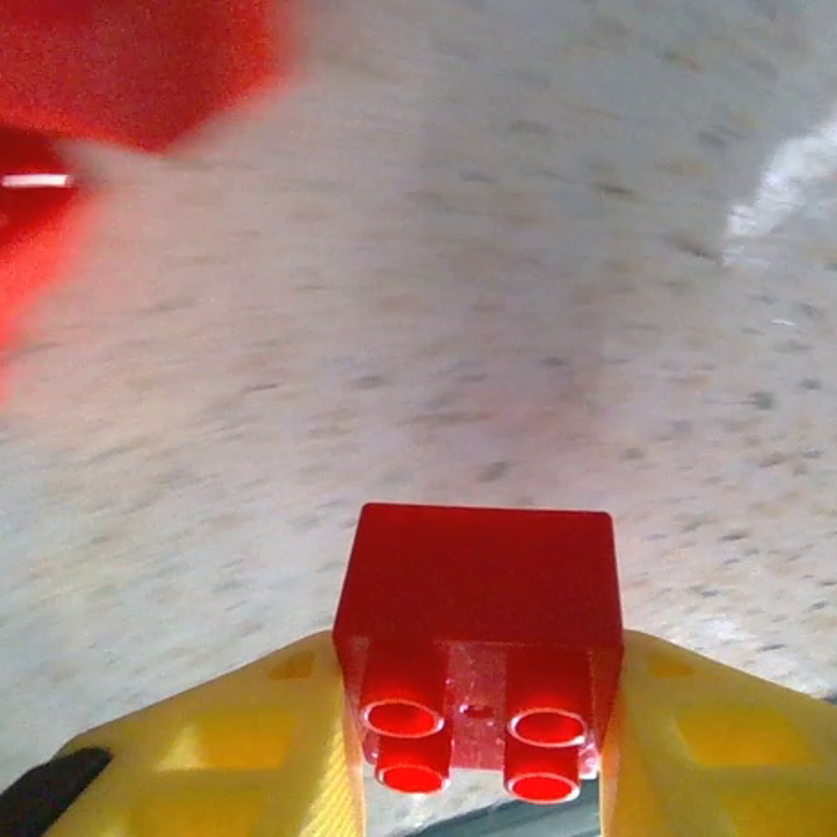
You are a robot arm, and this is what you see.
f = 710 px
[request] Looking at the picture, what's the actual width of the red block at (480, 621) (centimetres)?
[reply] I'd say 3.2cm.
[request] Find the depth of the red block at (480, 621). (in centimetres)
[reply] The camera is 8.2cm from the red block at (480, 621).
